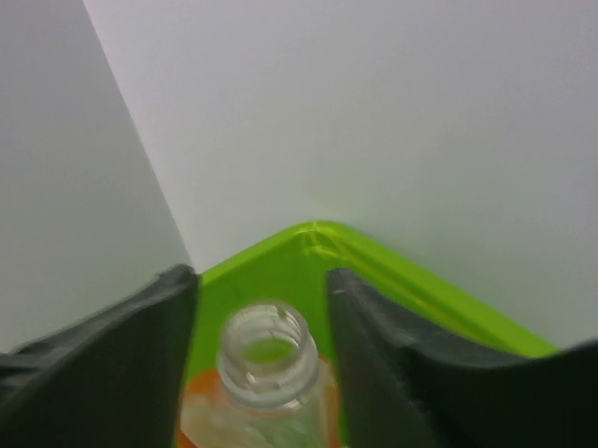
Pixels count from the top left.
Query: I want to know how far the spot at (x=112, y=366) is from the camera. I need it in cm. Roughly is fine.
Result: Maybe 7 cm.
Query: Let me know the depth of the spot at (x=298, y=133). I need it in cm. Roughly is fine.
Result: 35 cm.
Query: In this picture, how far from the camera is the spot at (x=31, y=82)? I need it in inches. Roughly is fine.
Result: Somewhere near 14 in.
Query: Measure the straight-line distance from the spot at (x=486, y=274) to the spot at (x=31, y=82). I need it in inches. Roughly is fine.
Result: About 17 in.
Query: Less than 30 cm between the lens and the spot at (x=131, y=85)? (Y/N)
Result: N
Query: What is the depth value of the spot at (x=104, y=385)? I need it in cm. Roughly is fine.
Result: 6 cm, roughly.
